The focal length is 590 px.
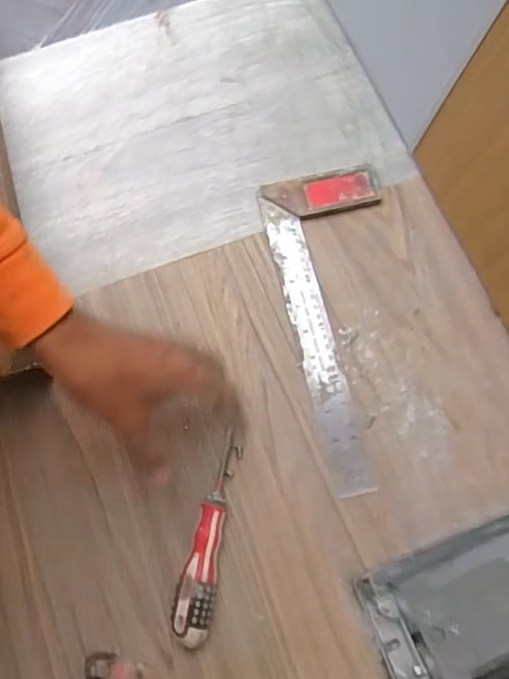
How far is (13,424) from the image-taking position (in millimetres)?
531

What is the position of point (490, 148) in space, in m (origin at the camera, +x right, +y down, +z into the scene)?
(0.200, -0.164, 0.505)

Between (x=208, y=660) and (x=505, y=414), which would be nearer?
(x=208, y=660)

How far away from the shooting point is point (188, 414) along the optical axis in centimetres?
54.2

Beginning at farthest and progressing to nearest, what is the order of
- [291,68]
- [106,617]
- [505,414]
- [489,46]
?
[291,68] > [505,414] > [106,617] > [489,46]

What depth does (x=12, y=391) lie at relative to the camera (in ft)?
1.760

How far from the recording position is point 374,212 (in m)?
0.609

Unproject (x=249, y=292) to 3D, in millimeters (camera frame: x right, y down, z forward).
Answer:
(-5, -47, 585)

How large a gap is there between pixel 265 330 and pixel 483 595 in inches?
11.04

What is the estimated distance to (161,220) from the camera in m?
0.590

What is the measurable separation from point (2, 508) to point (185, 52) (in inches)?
19.91

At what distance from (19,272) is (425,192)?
434 mm

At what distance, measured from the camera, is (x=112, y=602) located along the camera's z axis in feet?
1.681

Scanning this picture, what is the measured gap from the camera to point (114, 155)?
60.3 centimetres

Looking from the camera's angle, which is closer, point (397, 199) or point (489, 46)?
point (489, 46)

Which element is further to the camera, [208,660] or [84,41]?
[84,41]

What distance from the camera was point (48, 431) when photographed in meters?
0.534

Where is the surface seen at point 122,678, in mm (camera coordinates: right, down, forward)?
(-77, 191, 367)

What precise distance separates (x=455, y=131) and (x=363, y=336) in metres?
0.207

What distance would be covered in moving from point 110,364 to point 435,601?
1.137ft

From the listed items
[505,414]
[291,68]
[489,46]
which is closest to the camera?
[489,46]

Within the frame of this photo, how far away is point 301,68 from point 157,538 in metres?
0.502

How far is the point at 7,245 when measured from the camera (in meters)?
0.346
